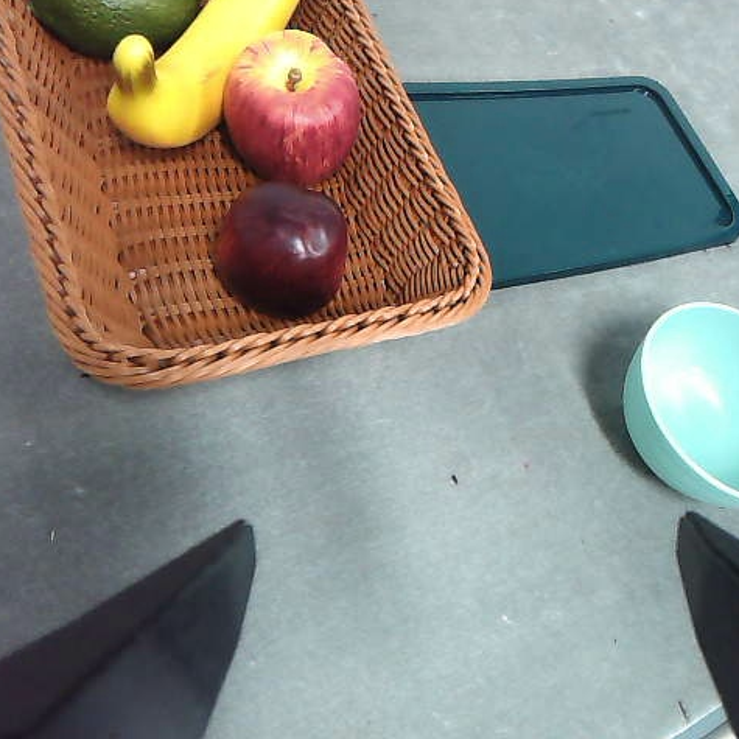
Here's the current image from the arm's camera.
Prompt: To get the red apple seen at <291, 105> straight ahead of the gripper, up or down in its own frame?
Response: Go up.

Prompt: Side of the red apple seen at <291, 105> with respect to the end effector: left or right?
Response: Left, judging by the image.

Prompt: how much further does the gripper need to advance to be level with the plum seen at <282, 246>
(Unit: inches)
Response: The plum seen at <282, 246>: 8.5 in.

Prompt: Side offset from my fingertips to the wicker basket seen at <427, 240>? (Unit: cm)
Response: Close to 2.4 cm to the left.

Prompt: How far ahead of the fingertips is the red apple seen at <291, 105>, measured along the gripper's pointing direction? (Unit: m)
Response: Around 0.268 m to go.

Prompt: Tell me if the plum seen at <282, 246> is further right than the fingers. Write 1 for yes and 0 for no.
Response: 0

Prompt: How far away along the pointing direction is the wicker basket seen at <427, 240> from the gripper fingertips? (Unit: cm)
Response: Around 27.3 cm to go.

